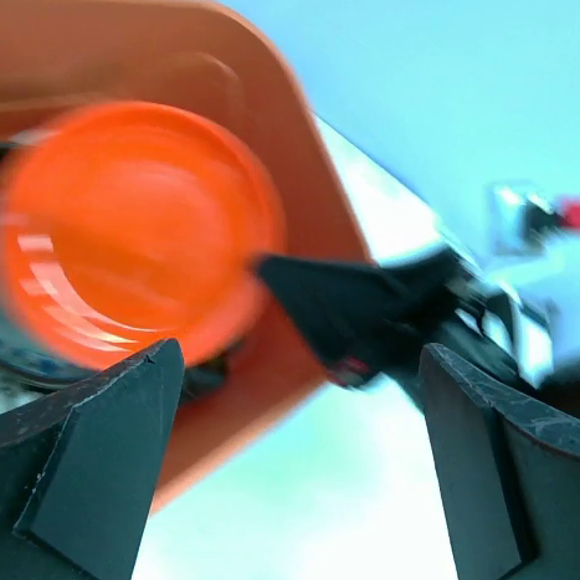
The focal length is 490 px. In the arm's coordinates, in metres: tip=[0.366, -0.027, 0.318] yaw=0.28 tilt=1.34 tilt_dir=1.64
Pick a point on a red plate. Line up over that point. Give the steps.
Red plate: pixel (127, 231)
Going straight down, the gripper lands at: (40, 427)
Gap right in the picture: about -0.010 m (measured in the arm's xy plane; from this camera angle, the point appears right of the landing spot)
Gap up in the picture: about 0.095 m
Picture right, in the arm's axes = (cos(yaw), sin(yaw)) = (cos(0.28), sin(0.28)) = (0.961, 0.276)
Picture up, in the arm's axes = (-sin(yaw), cos(yaw)) = (-0.276, 0.961)
Move = gap right * picture right + gap up * picture up = -0.010 * (0.961, 0.276) + 0.095 * (-0.276, 0.961) = (-0.036, 0.089) m
Target = tip + move = (0.366, -0.027) + (-0.036, 0.089) = (0.330, 0.062) m
Length of the move = sqrt((-0.036)^2 + 0.089^2) = 0.096 m
Lined up to begin with (within 0.02 m)? 0.096 >= 0.02, so no
